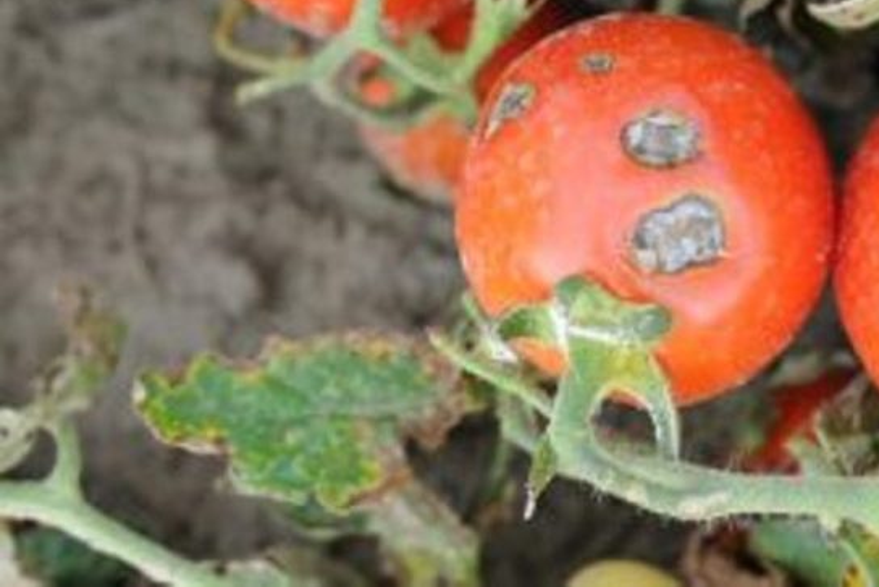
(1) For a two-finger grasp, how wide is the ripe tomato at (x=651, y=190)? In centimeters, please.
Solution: 5.8 centimeters
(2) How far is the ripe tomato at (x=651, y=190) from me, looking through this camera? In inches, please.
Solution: 22.0 inches
